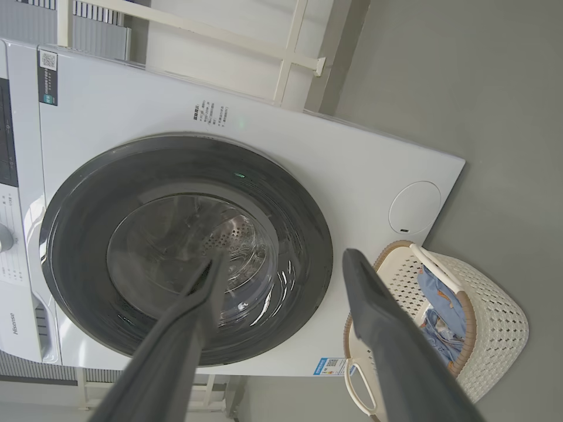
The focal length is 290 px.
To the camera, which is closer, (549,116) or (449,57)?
(549,116)

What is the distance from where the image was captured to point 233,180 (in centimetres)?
41.1

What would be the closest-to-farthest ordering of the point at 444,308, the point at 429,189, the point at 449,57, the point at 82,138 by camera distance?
the point at 82,138, the point at 444,308, the point at 429,189, the point at 449,57

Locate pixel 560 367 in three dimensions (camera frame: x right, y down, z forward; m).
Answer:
(0.338, 0.190, 0.340)

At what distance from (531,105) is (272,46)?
0.924 metres

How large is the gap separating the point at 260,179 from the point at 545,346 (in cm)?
42.7

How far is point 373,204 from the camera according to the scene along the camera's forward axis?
0.507 m

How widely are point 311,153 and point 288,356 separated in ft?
1.482

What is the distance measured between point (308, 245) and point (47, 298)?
46.1 cm

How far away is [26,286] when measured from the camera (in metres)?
0.473

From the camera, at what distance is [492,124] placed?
0.488m

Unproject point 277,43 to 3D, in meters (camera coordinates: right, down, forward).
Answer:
(-0.016, -0.662, 1.145)

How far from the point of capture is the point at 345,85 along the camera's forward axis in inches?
44.02

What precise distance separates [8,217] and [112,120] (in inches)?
9.27

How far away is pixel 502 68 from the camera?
0.483 meters

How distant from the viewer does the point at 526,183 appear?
419mm

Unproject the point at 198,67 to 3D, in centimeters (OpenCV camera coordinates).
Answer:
(-32.5, -56.0, 112.5)

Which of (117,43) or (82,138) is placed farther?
(117,43)

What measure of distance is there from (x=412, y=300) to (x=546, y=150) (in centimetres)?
32.1

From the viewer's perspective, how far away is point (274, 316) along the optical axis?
54.5 centimetres

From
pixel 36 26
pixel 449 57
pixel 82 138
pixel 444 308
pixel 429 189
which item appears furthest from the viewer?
pixel 36 26

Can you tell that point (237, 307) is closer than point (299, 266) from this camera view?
No

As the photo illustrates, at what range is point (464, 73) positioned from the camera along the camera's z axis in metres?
0.565
